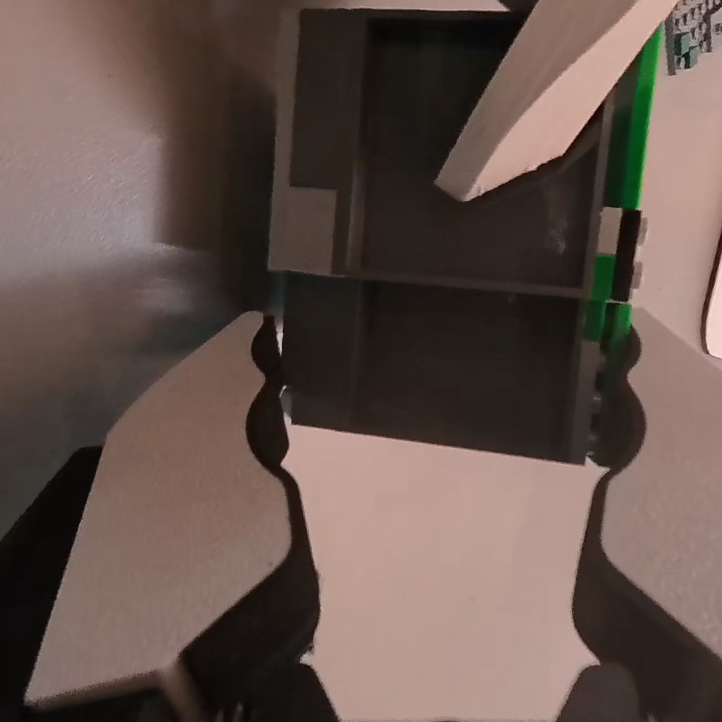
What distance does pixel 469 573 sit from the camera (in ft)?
0.760

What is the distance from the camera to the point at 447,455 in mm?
208

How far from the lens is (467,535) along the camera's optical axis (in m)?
0.226

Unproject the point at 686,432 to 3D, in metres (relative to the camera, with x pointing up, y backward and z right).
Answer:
(-0.011, -0.085, 0.050)

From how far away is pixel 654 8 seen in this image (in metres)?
0.079

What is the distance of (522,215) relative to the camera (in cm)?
10.8

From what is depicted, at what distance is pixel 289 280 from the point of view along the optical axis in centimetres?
12.5

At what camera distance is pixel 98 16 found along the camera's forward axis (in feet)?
0.380

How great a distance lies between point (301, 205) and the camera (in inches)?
4.65

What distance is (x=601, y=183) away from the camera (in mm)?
100

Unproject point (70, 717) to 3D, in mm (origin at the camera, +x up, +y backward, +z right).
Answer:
(-34, -62, -26)

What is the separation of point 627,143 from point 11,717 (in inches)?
4.46

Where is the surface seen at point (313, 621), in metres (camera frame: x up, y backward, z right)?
(-0.035, -0.084, -0.005)
